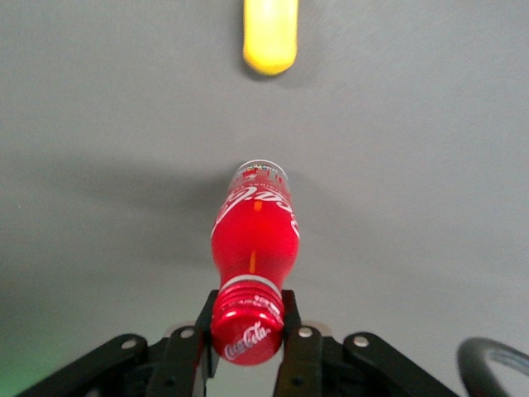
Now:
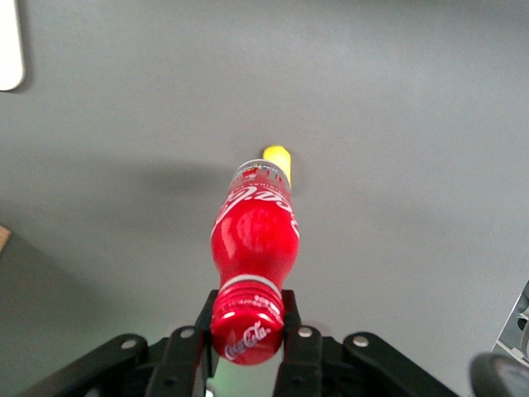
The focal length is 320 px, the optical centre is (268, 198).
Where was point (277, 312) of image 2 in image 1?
moved
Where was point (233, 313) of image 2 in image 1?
moved
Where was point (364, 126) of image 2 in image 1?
out of view
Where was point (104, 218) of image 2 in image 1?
out of view
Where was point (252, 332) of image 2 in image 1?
moved
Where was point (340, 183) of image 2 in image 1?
[390, 63]
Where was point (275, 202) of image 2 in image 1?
moved
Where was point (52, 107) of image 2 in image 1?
out of view
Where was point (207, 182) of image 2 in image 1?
[142, 43]
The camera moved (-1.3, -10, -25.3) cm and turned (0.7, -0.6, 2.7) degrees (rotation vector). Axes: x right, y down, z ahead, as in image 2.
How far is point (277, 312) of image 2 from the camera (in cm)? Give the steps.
Same point in image 1: it moved, so can't triangulate
Estimated depth ≈ 11.7 cm
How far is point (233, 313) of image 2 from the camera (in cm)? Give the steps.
Same point in image 1: it moved, so can't triangulate
Estimated depth ≈ 11.1 cm
